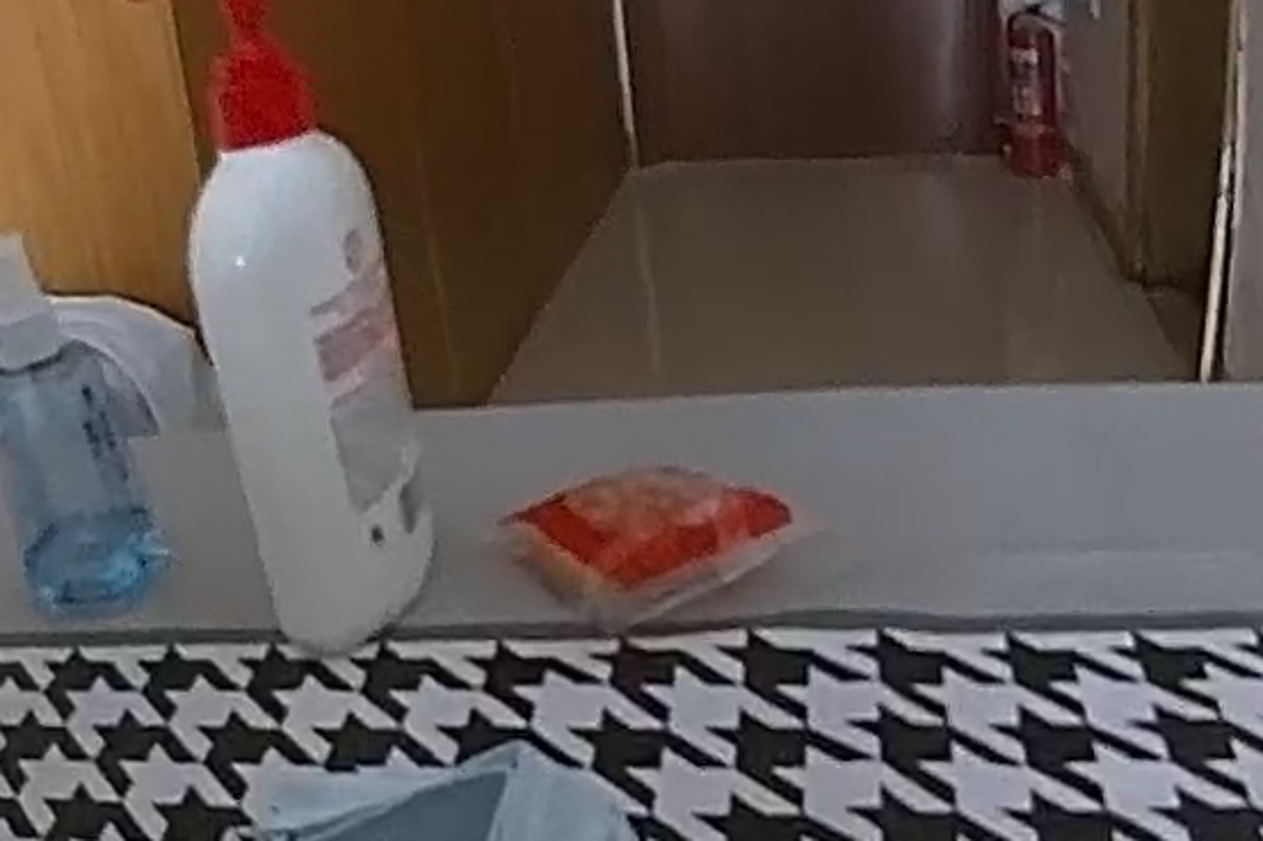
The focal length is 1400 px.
<question>If objects were handed over in order from the top of the image to the bottom, which of the white pump bottle seen at (307,359) or the red packet seen at (649,531) would be handed over first? Answer in JSON.</question>
<answer>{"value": "the white pump bottle"}</answer>
<question>In a horizontally flipped copy of this image, which side of the red packet seen at (649,531) would the blue spray bottle seen at (67,451) be on, left or right? Answer in JSON.</question>
<answer>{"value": "right"}</answer>
<question>If something were placed exactly halfway between the blue spray bottle seen at (67,451) and the white pump bottle seen at (307,359), would it appear to the left of the blue spray bottle seen at (67,451)? Answer in JSON.</question>
<answer>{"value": "no"}</answer>
<question>If a vertical line is drawn on the image halfway between the white pump bottle seen at (307,359) and the red packet seen at (649,531), is the red packet seen at (649,531) to its right or left? Answer in JSON.</question>
<answer>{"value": "right"}</answer>
